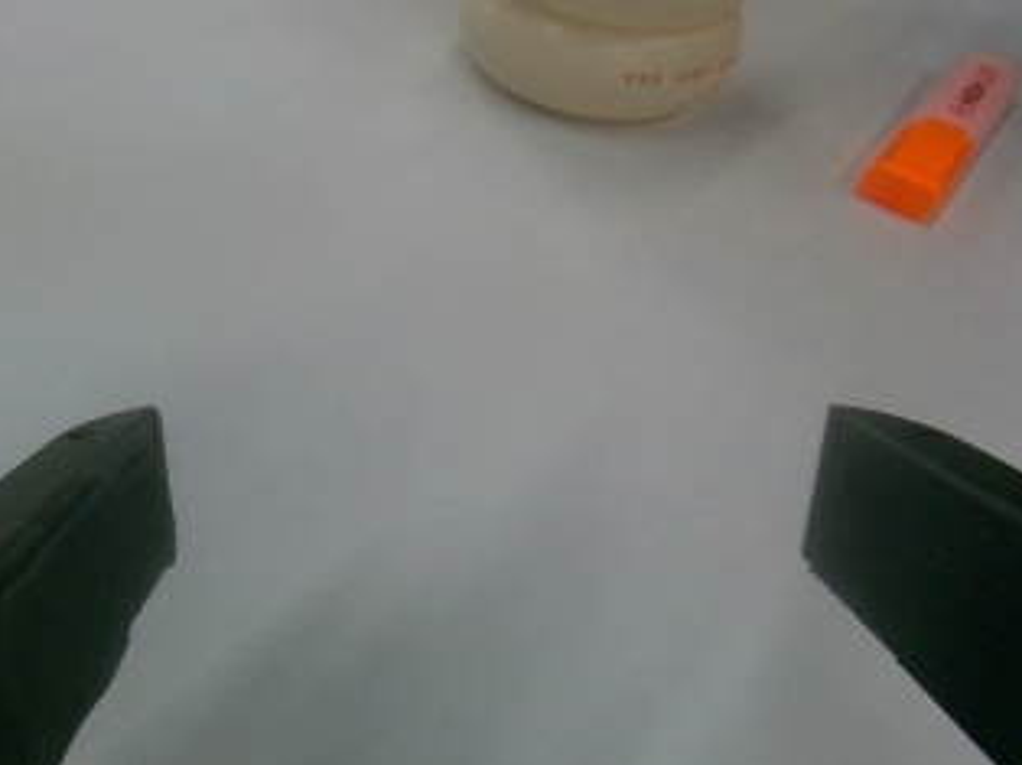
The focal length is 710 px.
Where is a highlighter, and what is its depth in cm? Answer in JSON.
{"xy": [909, 177], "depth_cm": 22.0}
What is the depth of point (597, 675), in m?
0.131
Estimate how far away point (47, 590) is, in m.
0.062
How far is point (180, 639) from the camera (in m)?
0.129
